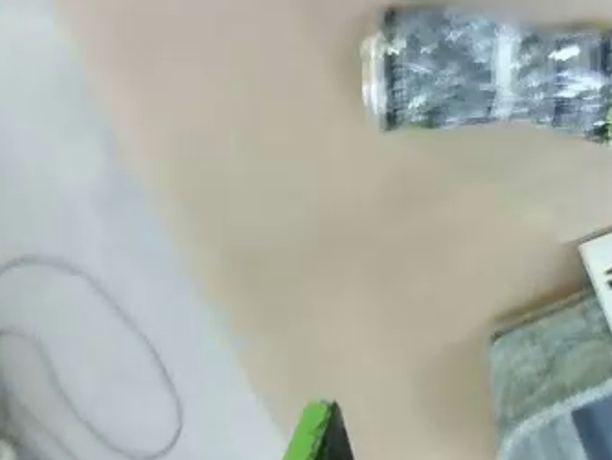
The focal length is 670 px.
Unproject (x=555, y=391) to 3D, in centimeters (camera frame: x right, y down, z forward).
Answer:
(10.8, 7.1, 27.2)

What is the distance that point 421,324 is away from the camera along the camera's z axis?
358 mm

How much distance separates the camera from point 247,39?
328mm

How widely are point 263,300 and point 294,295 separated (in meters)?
0.02

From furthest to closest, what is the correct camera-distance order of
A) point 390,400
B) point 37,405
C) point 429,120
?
1. point 37,405
2. point 390,400
3. point 429,120

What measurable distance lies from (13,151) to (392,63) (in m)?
1.14

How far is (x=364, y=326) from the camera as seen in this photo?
364mm

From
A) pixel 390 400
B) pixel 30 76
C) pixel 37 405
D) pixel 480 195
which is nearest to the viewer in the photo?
pixel 480 195

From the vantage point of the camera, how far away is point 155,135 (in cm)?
35.2

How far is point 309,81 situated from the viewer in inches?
12.94

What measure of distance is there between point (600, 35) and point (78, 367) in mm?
1304

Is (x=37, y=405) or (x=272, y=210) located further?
(x=37, y=405)

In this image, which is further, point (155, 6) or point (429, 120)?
point (155, 6)

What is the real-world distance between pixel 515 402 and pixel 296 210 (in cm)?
14.8

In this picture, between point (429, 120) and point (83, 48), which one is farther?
point (83, 48)

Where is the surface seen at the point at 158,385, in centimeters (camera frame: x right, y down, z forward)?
(-30.5, 31.3, 131.8)

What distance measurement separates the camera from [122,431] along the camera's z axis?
4.524ft

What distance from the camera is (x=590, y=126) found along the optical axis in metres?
0.26

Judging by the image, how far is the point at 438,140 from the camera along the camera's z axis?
0.33m

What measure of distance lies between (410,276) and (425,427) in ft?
0.32

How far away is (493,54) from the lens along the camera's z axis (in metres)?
0.27

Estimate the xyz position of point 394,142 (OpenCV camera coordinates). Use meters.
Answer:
(0.044, -0.044, 0.330)

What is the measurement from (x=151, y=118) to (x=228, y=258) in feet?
0.28
